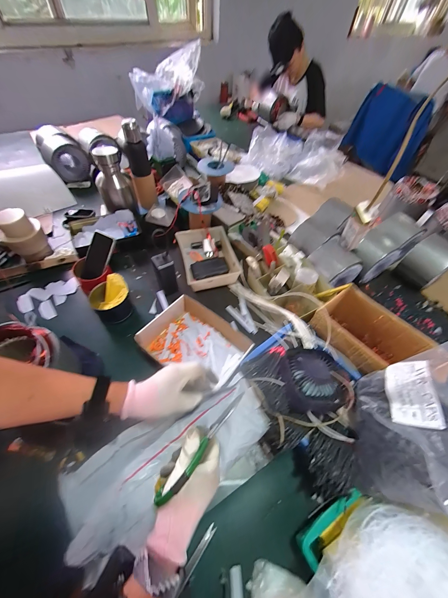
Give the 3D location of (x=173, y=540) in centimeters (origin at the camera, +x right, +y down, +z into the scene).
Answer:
(-6.1, 29.0, 27.9)

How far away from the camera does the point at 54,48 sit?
146.4 cm

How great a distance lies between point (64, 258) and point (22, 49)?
4.954 ft

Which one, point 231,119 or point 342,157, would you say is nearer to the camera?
point 342,157

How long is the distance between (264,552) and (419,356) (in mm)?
434

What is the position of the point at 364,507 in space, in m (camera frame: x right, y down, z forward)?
(0.235, 0.348, 0.388)

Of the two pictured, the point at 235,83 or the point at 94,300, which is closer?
the point at 94,300

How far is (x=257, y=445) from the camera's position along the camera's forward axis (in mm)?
509

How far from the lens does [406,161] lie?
2.038 m

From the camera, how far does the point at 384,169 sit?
2116 millimetres

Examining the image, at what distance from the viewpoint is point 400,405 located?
1.214 ft

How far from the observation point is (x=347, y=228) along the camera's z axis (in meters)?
0.681

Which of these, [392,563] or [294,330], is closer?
[392,563]

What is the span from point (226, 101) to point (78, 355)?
2302 millimetres

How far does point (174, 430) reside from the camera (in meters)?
0.432

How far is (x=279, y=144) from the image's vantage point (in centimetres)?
127.5

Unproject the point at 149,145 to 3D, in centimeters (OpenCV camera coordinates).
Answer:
(-32.5, -67.2, 101.5)

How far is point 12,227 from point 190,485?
83.5cm

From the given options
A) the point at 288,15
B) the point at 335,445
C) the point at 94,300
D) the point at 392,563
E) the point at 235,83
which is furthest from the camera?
the point at 235,83

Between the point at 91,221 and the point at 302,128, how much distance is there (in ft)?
4.870

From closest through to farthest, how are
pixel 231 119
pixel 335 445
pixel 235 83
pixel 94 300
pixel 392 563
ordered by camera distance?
pixel 392 563, pixel 335 445, pixel 94 300, pixel 231 119, pixel 235 83

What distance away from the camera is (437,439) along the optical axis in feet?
1.067

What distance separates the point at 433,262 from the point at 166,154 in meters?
1.098
